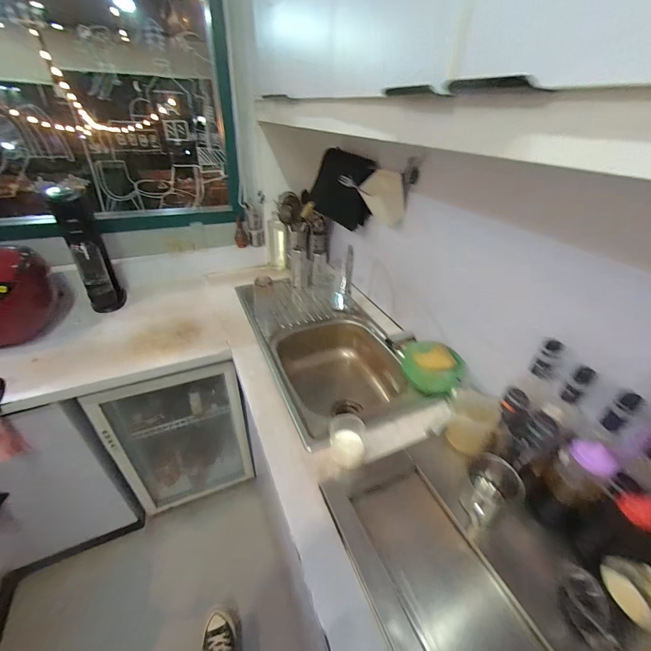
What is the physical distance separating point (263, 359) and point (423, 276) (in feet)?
1.86

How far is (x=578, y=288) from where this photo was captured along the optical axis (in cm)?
62.6

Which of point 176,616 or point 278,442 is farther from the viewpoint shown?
point 176,616

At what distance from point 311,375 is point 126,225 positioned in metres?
0.93

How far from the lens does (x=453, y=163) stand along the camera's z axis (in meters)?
0.76

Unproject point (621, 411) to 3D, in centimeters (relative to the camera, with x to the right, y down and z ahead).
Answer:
(50.4, 14.6, 52.1)

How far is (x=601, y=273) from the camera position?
0.59 meters

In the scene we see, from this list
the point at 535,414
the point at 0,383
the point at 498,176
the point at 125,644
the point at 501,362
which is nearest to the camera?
the point at 535,414

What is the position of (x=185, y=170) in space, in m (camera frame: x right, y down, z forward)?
(-0.595, -0.659, 1.301)

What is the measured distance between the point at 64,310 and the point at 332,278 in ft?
3.27

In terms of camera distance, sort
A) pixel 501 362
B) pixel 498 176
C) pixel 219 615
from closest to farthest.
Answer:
pixel 498 176, pixel 501 362, pixel 219 615

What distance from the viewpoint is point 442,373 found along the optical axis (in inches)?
33.93

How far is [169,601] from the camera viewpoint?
1.42 meters

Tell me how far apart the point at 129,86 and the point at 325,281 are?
3.250 ft

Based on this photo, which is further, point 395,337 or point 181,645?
point 181,645

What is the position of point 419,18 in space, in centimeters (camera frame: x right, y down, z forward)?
(21.9, -71.8, 71.4)

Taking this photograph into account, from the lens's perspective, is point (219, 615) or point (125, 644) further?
point (125, 644)

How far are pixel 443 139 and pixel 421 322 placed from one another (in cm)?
65.4

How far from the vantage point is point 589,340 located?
613 millimetres

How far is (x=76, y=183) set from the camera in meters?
1.10

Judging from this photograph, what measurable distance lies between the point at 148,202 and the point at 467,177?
3.967 feet

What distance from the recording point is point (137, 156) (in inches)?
46.67

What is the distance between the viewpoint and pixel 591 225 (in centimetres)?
59.0
